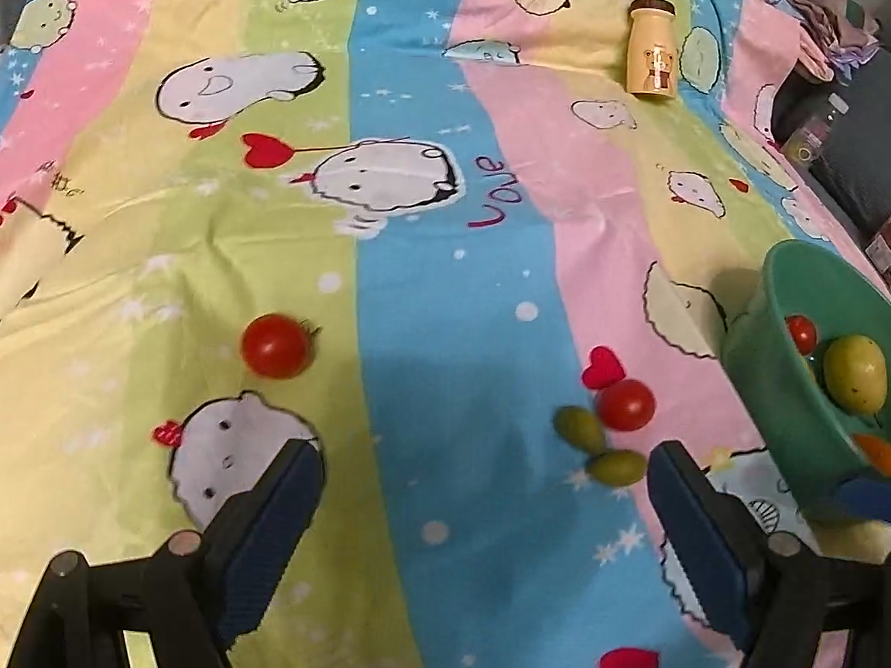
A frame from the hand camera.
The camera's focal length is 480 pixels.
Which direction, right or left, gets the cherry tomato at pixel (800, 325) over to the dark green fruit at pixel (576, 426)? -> left
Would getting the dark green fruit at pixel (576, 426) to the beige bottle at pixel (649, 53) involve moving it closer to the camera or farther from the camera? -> farther
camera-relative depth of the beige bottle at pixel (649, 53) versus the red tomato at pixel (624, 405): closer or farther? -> farther
